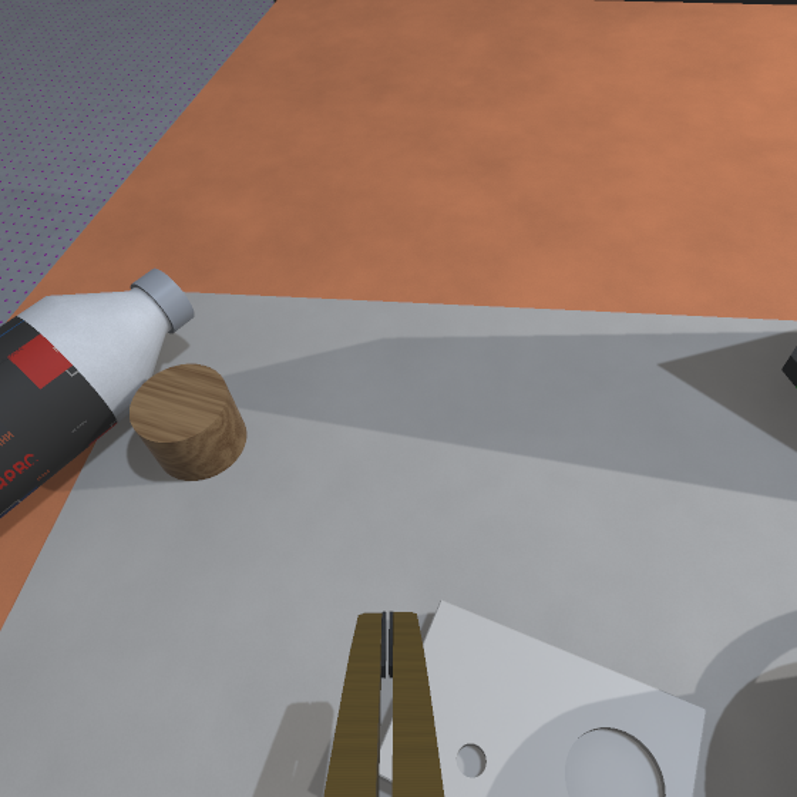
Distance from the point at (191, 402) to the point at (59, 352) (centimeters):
5.6
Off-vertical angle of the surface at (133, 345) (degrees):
20
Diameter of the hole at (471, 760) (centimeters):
0.9
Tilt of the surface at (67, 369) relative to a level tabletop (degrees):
48
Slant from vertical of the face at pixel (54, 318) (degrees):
82
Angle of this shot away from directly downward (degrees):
37
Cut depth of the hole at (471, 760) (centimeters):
0.5
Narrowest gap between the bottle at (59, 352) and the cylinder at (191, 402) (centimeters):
0.4
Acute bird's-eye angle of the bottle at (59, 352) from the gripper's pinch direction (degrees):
50
